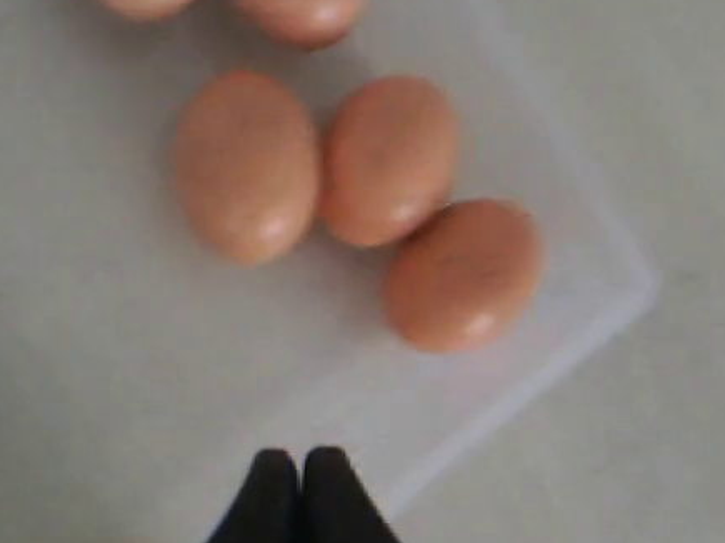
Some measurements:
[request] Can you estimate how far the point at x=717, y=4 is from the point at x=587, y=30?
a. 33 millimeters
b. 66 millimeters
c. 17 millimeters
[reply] b
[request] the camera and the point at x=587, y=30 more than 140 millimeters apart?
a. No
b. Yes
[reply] b
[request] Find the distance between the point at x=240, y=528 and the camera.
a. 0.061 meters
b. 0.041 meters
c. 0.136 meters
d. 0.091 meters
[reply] d
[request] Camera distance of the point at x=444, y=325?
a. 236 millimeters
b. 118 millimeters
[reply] a
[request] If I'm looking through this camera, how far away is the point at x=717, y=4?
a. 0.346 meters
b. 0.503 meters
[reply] a
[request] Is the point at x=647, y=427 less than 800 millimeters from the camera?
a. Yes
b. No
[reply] a
